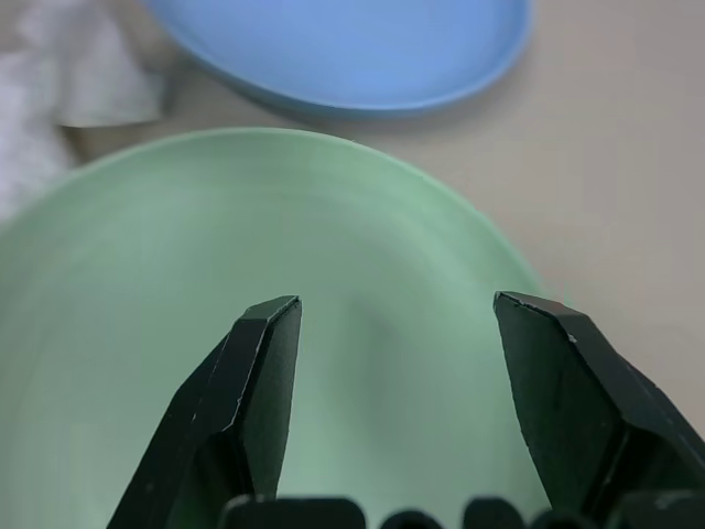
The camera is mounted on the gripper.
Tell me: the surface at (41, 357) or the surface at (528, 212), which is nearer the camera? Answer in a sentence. The surface at (41, 357) is nearer.
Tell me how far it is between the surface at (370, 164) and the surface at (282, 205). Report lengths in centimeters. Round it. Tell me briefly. Close to 4 cm.
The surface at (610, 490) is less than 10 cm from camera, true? yes
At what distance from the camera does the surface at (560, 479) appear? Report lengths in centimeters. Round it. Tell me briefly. Somewhere near 7 cm.
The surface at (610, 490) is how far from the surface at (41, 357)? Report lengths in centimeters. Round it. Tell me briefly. roughly 15 cm
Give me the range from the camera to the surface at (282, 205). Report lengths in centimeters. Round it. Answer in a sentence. It's roughly 17 cm from the lens.
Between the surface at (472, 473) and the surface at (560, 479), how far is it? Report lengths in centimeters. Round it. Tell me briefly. Approximately 7 cm.
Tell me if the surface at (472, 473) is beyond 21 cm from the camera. no
